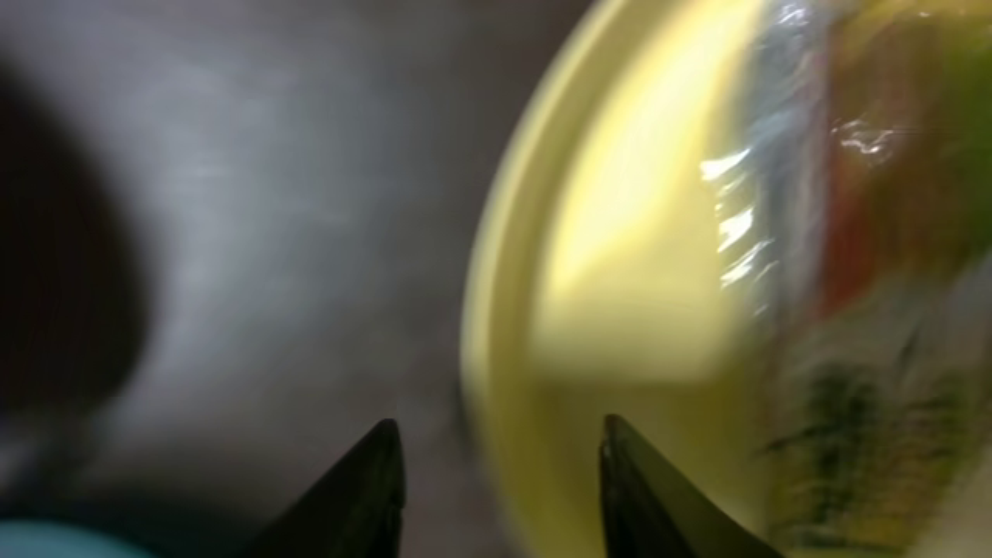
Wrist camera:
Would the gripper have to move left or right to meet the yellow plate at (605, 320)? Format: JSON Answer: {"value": "right"}
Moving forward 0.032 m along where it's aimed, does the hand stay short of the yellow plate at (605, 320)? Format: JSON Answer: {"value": false}
